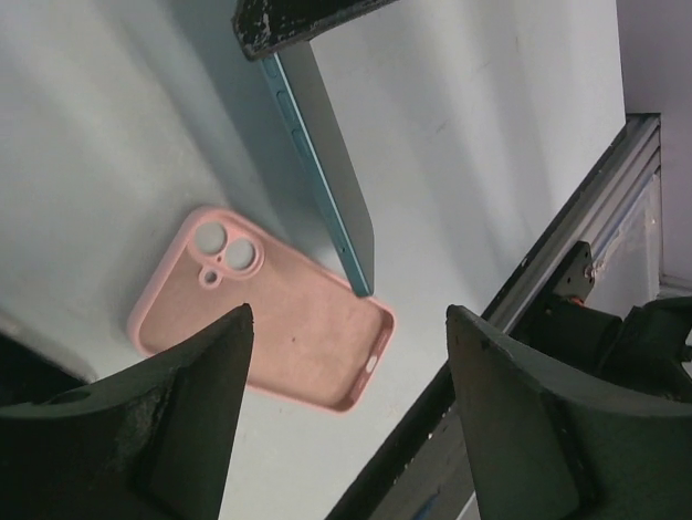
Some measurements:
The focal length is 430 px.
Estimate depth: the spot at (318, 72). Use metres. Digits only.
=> 0.219
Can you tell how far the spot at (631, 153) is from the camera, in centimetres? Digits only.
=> 49.6
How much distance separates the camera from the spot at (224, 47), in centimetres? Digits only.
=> 19.3
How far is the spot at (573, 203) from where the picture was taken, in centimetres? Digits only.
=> 43.4
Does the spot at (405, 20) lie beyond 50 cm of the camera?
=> No
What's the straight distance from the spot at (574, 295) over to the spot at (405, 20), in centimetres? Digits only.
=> 34.1
